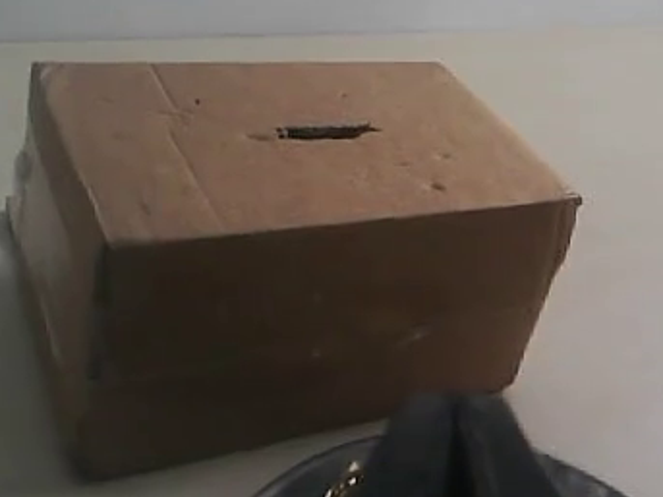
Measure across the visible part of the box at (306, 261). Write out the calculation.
Real size ~ 16.3 cm
Edges: (262, 62), (342, 425)
Apparent size = sqrt((342 - 262)**2 + (425 - 62)**2) = 372 px
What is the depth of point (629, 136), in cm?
71.9
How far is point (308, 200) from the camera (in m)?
0.34
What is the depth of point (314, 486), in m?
0.35
